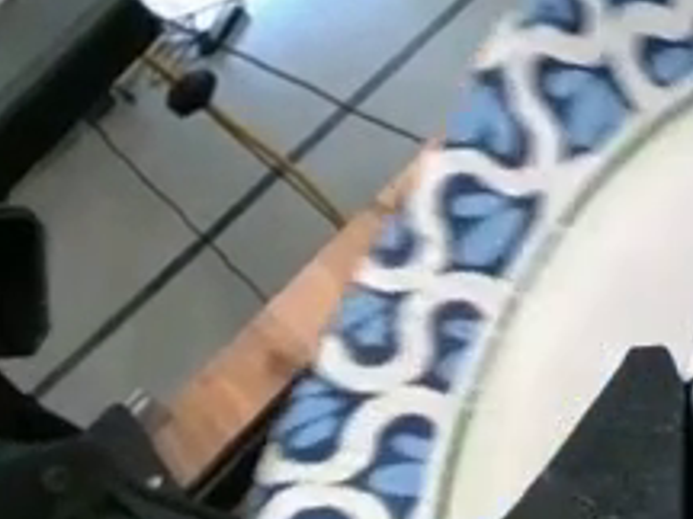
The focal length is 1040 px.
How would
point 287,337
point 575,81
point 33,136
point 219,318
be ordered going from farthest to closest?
point 219,318, point 33,136, point 287,337, point 575,81

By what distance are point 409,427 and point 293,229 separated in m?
2.289

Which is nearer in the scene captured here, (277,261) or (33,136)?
(33,136)

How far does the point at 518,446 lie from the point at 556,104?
6.8cm

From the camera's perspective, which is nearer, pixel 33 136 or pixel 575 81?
pixel 575 81

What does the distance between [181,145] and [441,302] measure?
2.998 m

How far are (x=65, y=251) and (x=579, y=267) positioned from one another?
303.8 centimetres

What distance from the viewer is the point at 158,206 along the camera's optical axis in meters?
2.988

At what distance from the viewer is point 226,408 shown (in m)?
0.640

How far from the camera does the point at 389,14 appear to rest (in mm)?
3026

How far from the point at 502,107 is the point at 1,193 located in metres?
0.714

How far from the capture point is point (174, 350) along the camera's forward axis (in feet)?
8.054

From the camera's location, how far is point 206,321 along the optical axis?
2.457 metres

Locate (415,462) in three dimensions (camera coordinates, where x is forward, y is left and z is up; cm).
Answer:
(21.3, -1.5, -4.1)

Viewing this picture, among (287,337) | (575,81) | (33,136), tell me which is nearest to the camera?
(575,81)

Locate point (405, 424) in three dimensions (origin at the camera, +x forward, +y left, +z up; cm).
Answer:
(21.8, -1.3, -3.4)

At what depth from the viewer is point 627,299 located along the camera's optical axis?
188mm

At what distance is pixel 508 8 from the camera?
265.0 centimetres

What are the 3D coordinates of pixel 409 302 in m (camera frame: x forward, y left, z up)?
(0.227, -0.014, -0.009)

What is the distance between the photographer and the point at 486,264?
21.8 centimetres

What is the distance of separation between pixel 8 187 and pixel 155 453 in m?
0.323

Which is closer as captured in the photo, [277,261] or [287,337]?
[287,337]

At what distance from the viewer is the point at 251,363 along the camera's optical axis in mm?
659
